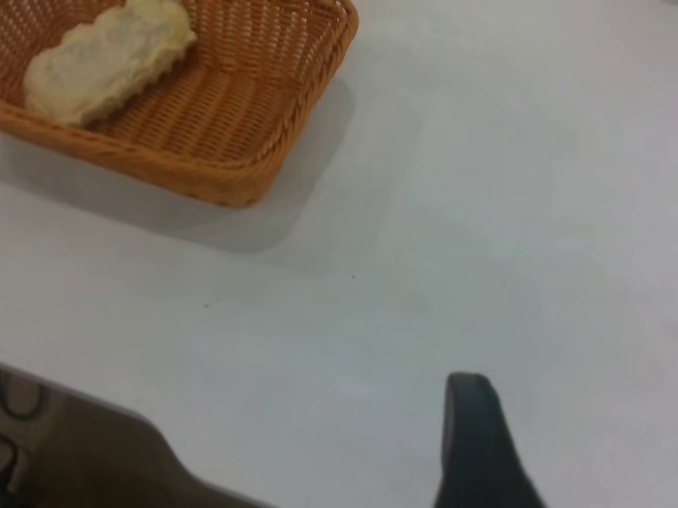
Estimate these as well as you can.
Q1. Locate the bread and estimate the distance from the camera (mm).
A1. column 107, row 58, 486 mm

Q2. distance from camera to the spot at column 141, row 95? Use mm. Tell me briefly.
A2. 532 mm or so.

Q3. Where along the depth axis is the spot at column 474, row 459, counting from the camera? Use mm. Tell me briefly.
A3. I'd say 93 mm.

